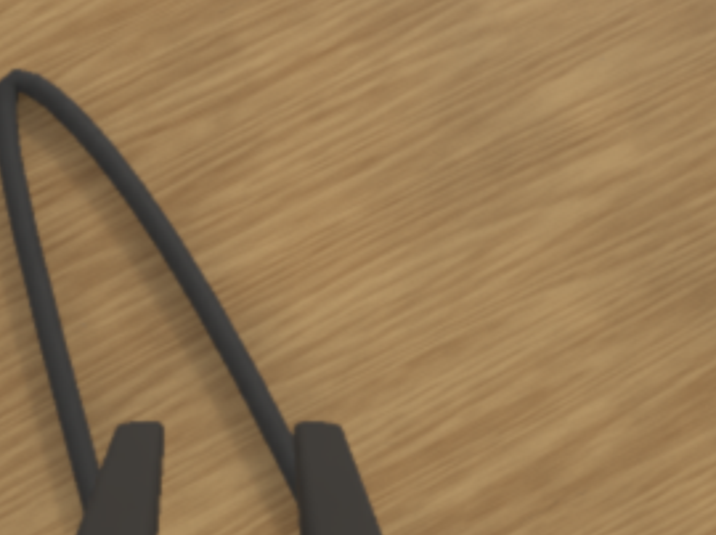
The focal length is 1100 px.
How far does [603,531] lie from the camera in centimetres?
26.9

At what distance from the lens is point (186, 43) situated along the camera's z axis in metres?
0.29

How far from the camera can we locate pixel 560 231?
28.8cm

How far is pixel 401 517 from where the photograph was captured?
26.5cm

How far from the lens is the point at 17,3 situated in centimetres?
29.3

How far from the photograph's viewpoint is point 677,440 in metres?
0.28

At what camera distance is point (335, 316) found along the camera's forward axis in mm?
277
